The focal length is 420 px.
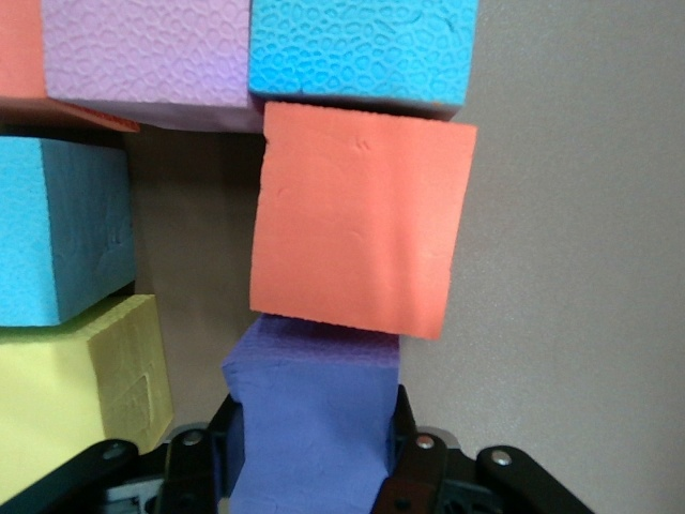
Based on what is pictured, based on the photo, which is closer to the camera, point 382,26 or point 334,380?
point 382,26

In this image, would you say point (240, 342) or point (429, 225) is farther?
point (240, 342)

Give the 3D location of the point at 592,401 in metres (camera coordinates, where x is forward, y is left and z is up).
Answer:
(0.179, -0.107, -0.061)

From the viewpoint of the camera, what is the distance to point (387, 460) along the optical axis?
0.138 meters

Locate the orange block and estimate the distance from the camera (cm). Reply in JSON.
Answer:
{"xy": [359, 225], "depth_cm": 11.6}

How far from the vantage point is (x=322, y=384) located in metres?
0.132

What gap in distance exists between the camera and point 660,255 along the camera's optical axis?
16.4 cm

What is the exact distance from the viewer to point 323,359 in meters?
0.131

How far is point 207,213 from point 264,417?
0.299 ft

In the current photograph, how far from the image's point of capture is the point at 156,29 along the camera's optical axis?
0.361ft

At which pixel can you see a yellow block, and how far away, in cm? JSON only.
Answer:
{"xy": [75, 397], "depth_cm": 13.6}

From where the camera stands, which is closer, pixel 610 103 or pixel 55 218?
pixel 55 218

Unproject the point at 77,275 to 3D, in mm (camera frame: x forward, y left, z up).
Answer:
(140, 91, -5)

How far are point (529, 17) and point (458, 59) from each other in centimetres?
7.5

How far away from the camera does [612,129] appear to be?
157mm

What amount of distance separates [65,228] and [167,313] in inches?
2.70

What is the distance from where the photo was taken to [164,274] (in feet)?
0.616

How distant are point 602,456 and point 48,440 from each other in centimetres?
22.1

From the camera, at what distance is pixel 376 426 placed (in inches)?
5.31
